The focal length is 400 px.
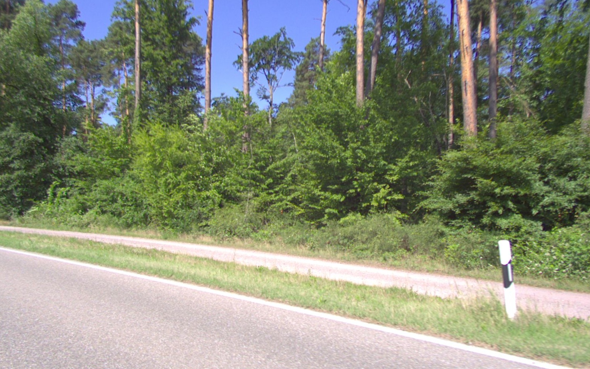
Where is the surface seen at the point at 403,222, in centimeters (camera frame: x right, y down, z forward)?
(362, 123, 1356)

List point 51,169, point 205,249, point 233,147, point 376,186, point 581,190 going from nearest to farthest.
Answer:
point 581,190
point 205,249
point 376,186
point 233,147
point 51,169

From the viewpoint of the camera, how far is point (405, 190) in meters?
20.4

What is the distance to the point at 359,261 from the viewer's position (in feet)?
42.0

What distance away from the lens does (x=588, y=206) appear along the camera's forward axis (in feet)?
41.0

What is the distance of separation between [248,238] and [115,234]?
8.10 meters

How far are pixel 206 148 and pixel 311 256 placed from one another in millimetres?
11423

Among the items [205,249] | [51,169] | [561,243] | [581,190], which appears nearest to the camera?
[561,243]

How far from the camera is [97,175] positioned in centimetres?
2878

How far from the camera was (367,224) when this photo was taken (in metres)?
15.0

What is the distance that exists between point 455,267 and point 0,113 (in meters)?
34.2

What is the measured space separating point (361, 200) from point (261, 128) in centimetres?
701

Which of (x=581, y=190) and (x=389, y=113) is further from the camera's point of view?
(x=389, y=113)

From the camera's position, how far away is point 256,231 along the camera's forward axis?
19040 mm

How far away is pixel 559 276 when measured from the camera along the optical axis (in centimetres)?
988

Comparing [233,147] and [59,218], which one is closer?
[233,147]

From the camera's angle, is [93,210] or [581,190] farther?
[93,210]

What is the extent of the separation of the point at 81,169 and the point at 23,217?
8.12m

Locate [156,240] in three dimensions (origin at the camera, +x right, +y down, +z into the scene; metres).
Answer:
(-6.46, 2.55, 18.27)

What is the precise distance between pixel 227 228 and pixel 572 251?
12.5 m

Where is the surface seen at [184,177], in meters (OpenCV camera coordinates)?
(-5.55, -0.33, 19.83)

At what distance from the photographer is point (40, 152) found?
96.6 ft

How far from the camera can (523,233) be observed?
12.1m
